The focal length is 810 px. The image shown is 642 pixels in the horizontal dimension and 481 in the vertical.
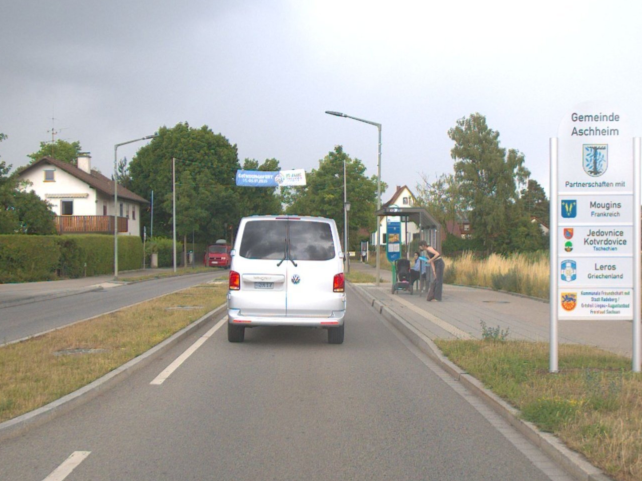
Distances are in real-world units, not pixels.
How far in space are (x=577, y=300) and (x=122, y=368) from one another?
17.3 ft

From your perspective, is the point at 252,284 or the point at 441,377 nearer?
the point at 441,377

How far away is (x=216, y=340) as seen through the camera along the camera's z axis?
515 inches

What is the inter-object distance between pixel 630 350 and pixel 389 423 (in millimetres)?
5980

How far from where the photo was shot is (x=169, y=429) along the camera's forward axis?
22.5 feet

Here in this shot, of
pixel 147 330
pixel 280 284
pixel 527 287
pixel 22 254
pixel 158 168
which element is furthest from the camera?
pixel 158 168

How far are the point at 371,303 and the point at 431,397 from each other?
49.1 feet

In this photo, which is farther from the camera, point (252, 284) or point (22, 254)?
point (22, 254)

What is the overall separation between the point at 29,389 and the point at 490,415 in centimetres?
455

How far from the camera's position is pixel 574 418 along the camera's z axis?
6.45 metres

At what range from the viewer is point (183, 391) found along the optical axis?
8435 mm

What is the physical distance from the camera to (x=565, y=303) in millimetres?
9113

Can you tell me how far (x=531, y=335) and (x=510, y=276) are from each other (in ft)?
48.1

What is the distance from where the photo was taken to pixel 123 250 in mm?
47318

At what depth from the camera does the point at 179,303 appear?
2099 centimetres

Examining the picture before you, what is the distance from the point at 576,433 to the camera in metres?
6.15

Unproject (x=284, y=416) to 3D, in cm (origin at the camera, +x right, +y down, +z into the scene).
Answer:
(-33, 154, 738)

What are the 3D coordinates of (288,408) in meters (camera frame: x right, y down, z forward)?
(-0.31, 1.52, 7.59)

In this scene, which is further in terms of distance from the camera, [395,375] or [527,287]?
[527,287]

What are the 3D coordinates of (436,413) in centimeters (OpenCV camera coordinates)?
(107, 153, 748)

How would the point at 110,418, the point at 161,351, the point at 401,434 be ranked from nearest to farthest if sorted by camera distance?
the point at 401,434 < the point at 110,418 < the point at 161,351

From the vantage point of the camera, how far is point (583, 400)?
7.02 meters

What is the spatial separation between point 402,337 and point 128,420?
25.5ft
